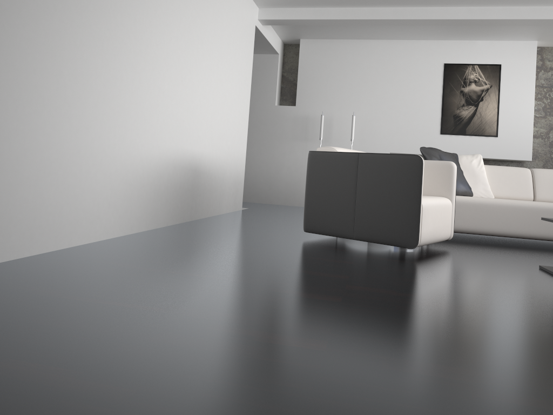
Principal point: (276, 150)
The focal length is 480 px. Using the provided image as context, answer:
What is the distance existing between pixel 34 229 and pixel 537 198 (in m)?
4.39

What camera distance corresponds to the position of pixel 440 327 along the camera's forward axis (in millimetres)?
1593

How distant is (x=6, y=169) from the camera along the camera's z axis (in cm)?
209

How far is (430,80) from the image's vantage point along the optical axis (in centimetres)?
671

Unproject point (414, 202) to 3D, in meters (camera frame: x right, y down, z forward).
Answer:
(0.89, 0.34, 3.07)

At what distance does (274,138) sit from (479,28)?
3156 millimetres

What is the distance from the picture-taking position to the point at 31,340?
1236mm

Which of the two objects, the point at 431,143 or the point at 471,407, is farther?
the point at 431,143

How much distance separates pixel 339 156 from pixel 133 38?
162 centimetres

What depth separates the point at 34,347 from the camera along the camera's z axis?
46.9 inches

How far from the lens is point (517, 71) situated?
21.2ft

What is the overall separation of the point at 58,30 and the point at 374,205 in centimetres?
218

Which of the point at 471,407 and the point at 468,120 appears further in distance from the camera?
the point at 468,120

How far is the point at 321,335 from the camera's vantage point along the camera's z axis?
143 centimetres

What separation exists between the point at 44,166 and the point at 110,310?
1091 millimetres

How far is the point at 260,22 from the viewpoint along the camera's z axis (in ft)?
19.8

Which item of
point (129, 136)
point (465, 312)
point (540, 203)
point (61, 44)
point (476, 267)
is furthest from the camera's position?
point (540, 203)

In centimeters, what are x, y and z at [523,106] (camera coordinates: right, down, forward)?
(334, -59, 643)

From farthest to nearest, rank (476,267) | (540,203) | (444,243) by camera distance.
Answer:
(540,203), (444,243), (476,267)

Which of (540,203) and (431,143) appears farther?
(431,143)

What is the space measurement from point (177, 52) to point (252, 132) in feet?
11.7

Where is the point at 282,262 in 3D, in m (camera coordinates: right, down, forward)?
(0.03, 0.60, 2.54)

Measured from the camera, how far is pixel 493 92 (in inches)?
257
